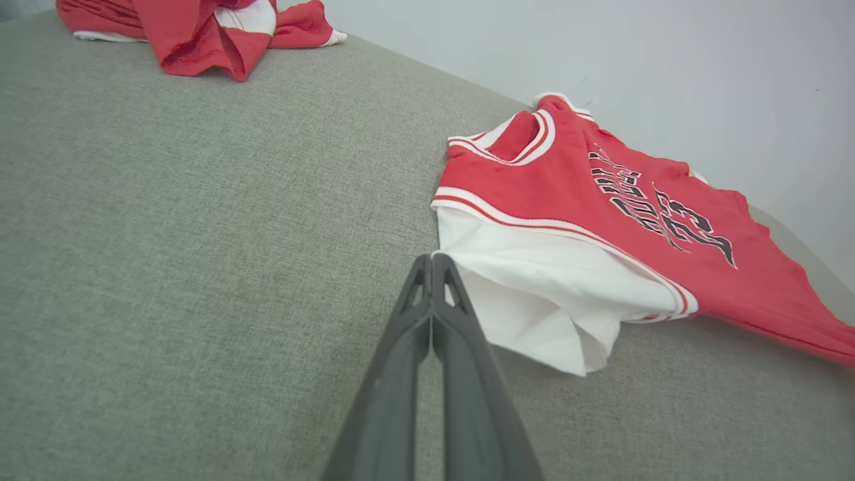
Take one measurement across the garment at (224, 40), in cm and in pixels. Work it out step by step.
Actual span ≈ 18.9 cm
Endpoints: (106, 40), (344, 40)
Apparent span = 344 − 106 = 238 px
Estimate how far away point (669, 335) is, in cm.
20.0
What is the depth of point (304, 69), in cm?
25.8
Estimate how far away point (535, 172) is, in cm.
23.5
